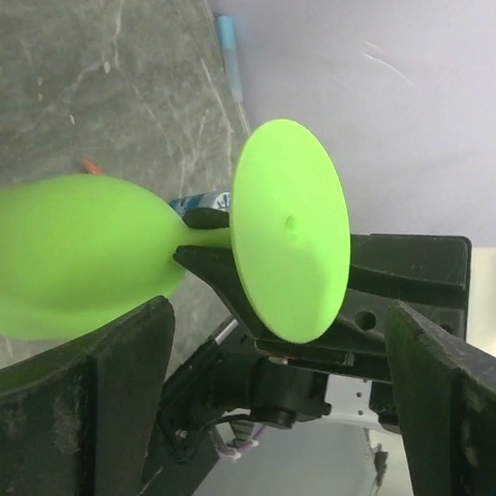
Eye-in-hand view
### How far to go forward till I'm level with the disc @ (289, 221)? I need it in millimeters.
Approximately 19 millimeters.

### What's the lateral misalignment of the disc @ (289, 221) relative to the jaws? I need it in millimeters.
It comes to 4 millimeters right.

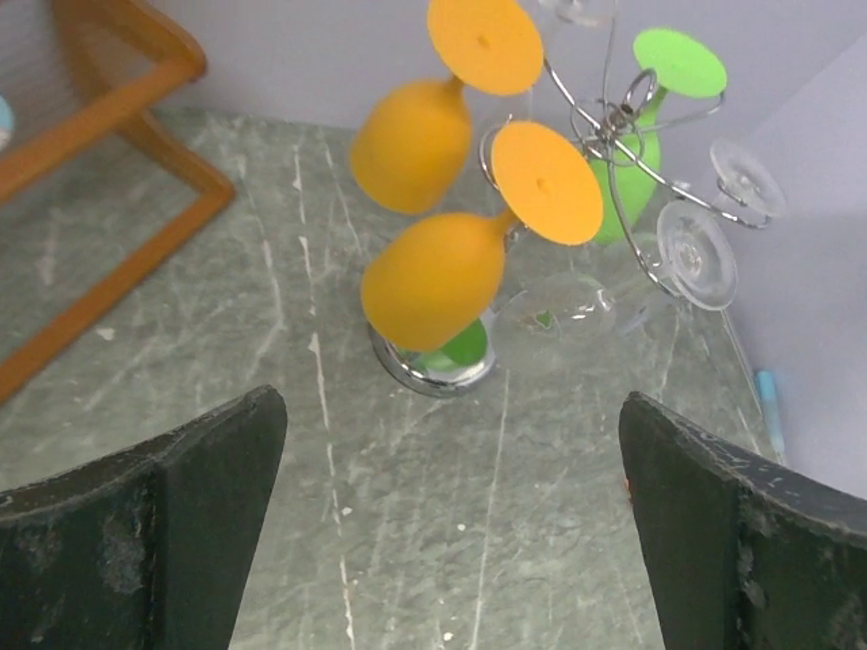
### How far to go forward till I'm level with the disc @ (542, 175)? I need it in millimeters.
Approximately 182 millimeters.

### What's the lateral misalignment of the disc @ (542, 175) relative to the jaws? I need it in millimeters.
It comes to 40 millimeters right.

